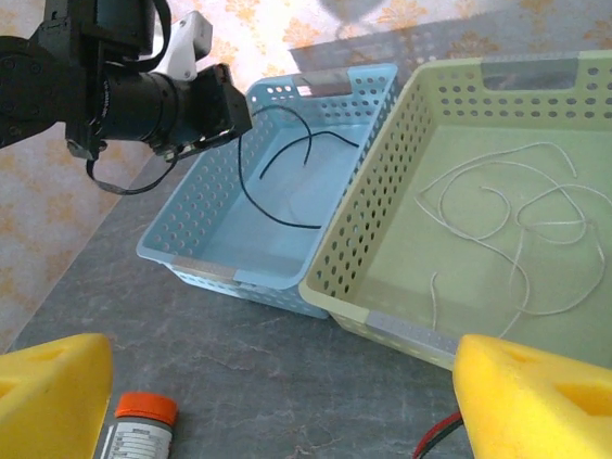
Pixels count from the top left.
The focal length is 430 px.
State which way the green basket near x=462, y=111 must move sideways for it to be horizontally centred in the photo. Answer in JSON.

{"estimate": "left"}

To reach the green basket near x=462, y=111, does the small orange-capped bottle near x=141, y=432 need to go left or right, judging by the image? Answer in JSON.

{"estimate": "right"}

Compared with the green basket near x=462, y=111, is the small orange-capped bottle near x=141, y=432 down or up in the picture? Answer in JSON.

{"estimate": "down"}

Does a forward move of 0.95 metres leave the gripper's fingertips short of the green basket near x=462, y=111? Answer in JSON.

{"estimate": false}

